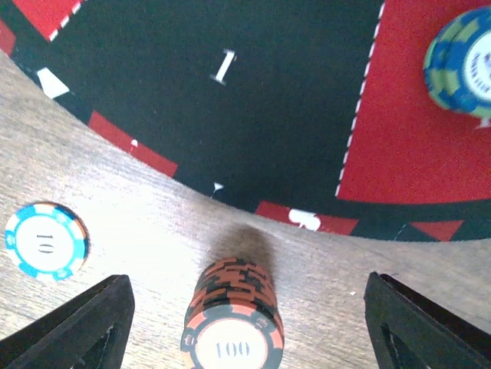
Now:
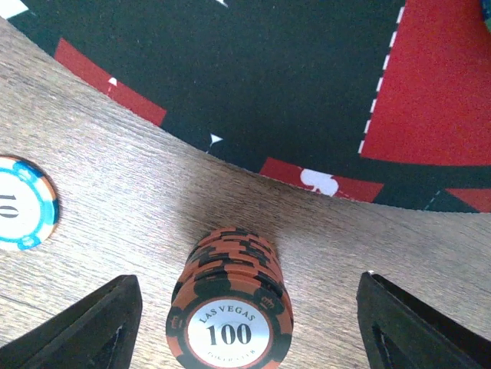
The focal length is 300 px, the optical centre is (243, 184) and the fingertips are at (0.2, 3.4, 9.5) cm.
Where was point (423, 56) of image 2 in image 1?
[383, 119]
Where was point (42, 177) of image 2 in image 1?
[75, 219]
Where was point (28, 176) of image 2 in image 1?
[63, 219]
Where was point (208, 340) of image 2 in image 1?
[215, 354]
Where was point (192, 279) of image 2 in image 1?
[201, 304]
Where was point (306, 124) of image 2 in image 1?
[291, 173]
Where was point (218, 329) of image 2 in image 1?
[223, 345]
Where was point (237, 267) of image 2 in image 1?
[237, 294]
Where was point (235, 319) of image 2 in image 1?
[237, 337]
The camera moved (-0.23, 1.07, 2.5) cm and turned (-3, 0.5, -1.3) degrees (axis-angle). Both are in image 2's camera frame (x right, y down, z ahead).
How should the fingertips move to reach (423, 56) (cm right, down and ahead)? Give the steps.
Match in image 1: (383, 119)
Lens distortion: small
Without the rotation = (383, 119) rotated by (3, -0.5, 1.3) degrees = (383, 106)
Shift in y = 106 - 56 = 50 px
Pixels from centre = 106 - 184 = -78 px
Depth = (focal length * move down - pixels from centre * move ahead) / shift = (300 * 1.07 - (-78) * 2.5) / 50 = (321 - (-195)) / 50 = 516 / 50 = 10.3 cm
Right of the camera = (x - centre x) * depth / focal length = (423 - 243) * 10.3 / 300 = 6.2 cm
Down from the camera = (y - centre y) * depth / focal length = (56 - 184) * 10.3 / 300 = -4.4 cm
From the fingertips = (right, down, depth) - fingertips = (6.2, -4.4, 10.3) - (0.2, 3.4, 9.5) = (6.0, -7.8, 0.8) cm
Between the fingers? no
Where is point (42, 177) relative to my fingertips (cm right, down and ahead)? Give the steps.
Match in image 1: (75, 219)
Lens distortion: small
Without the rotation = (75, 219) rotated by (3, -0.5, 1.3) degrees = (72, 199)
Shift in x = 72 - 42 = 30 px
Pixels from centre = 72 - 243 = -171 px
Depth = (focal length * move right - pixels from centre * move ahead) / shift = (300 * (-0.23) - (-171) * 2.5) / 30 = (-69 - (-427.5)) / 30 = 358.5 / 30 = 11.9 cm
Right of the camera: about -8.1 cm
Down from the camera: about -0.3 cm
From the fingertips = (right, down, depth) - fingertips = (-8.1, -0.3, 11.9) - (0.2, 3.4, 9.5) = (-8.3, -3.7, 2.4) cm
Between the fingers? no
